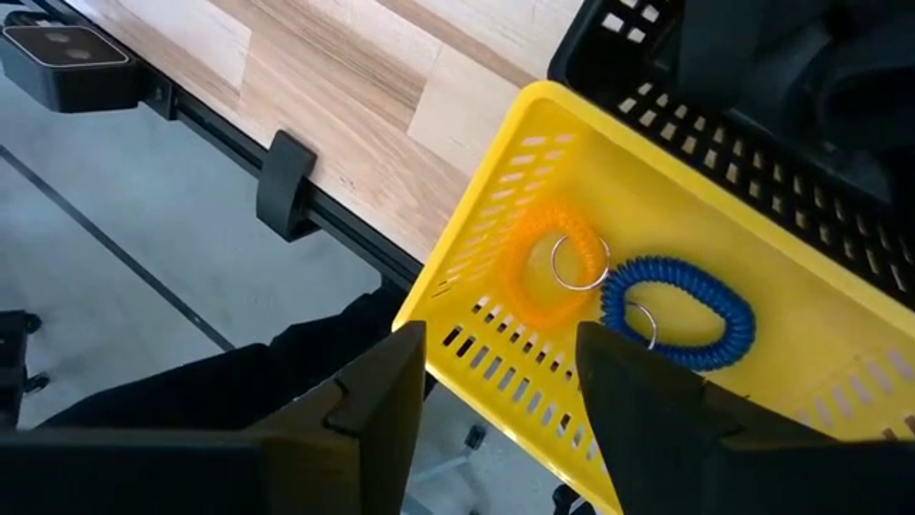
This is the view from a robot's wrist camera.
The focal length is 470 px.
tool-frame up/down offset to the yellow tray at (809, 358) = 4 centimetres down
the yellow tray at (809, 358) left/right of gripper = Right
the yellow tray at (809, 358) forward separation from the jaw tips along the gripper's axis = 5 centimetres
